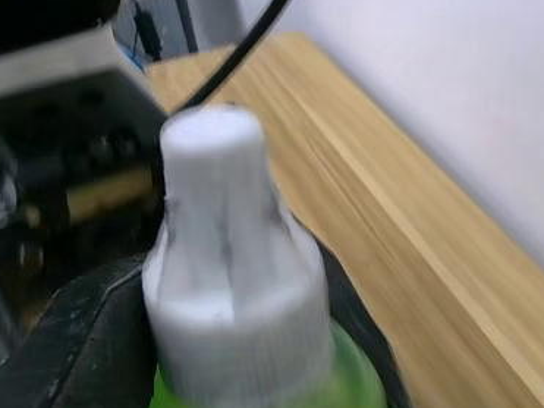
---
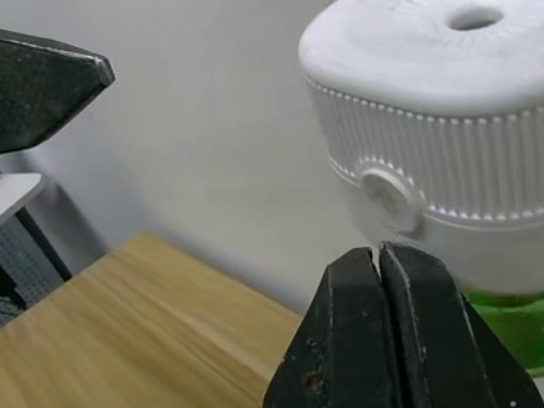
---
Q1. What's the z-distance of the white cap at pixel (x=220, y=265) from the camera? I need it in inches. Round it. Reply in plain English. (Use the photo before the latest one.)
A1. The distance between the camera and the white cap at pixel (x=220, y=265) comes out to 3 inches.

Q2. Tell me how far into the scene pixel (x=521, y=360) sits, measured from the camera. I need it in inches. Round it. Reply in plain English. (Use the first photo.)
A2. Pixel (x=521, y=360) has a depth from the camera of 12 inches.

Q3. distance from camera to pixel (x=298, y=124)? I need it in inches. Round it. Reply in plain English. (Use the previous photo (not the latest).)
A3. Along the camera's viewing axis, pixel (x=298, y=124) is 21 inches out.

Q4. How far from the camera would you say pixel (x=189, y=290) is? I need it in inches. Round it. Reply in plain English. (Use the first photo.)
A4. The distance between the lens and pixel (x=189, y=290) is 3 inches.

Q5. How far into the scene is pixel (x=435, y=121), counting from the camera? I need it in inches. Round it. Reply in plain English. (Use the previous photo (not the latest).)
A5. The picture puts pixel (x=435, y=121) at a depth of 21 inches.

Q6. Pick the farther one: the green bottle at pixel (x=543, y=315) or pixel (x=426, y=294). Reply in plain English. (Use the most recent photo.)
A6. Seen from the camera, of the green bottle at pixel (x=543, y=315) and pixel (x=426, y=294) the further one is the green bottle at pixel (x=543, y=315).

